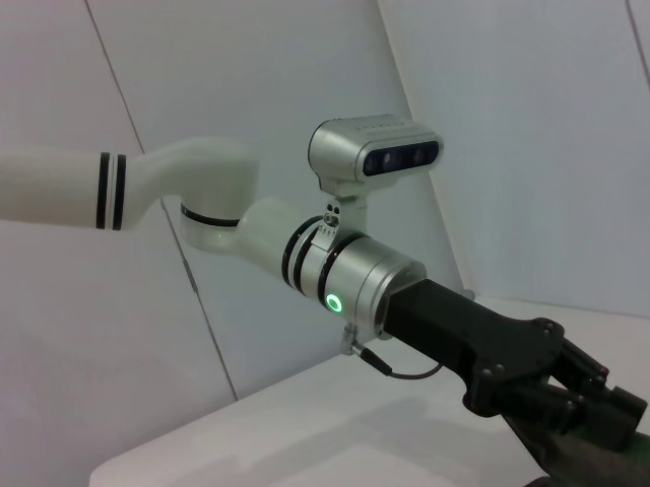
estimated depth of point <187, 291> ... 0.856 meters
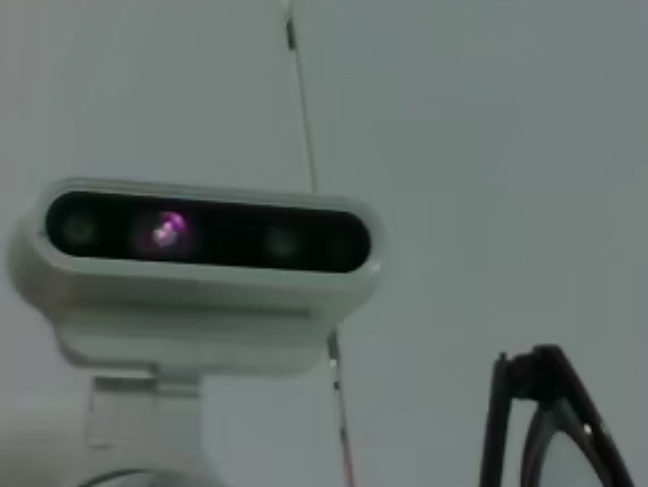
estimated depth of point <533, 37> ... 0.761 meters
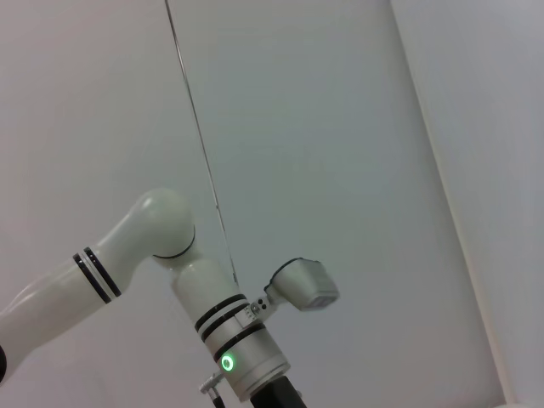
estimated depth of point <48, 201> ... 0.846 meters
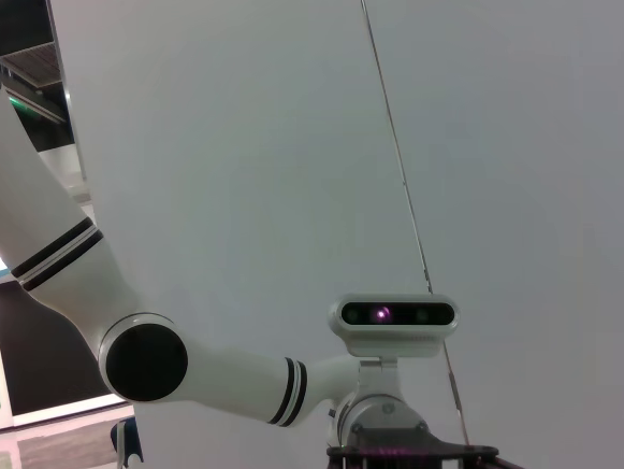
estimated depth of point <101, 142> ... 0.882 meters
